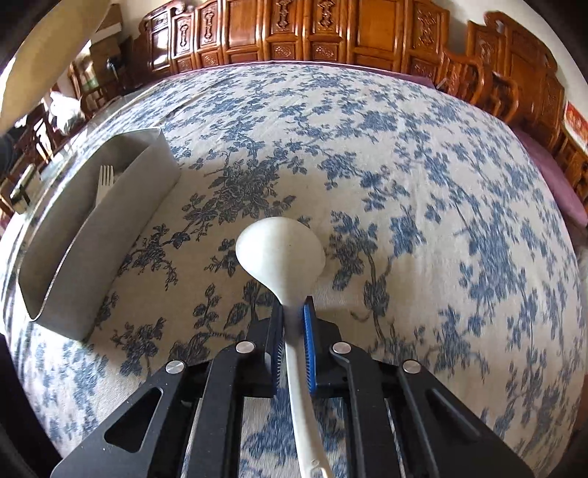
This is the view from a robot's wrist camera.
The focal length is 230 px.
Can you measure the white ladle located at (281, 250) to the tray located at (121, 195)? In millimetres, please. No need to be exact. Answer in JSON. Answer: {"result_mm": 137}
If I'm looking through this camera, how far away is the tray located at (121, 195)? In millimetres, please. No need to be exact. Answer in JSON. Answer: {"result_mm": 137}
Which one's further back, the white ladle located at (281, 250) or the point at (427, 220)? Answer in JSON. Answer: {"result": "point at (427, 220)"}
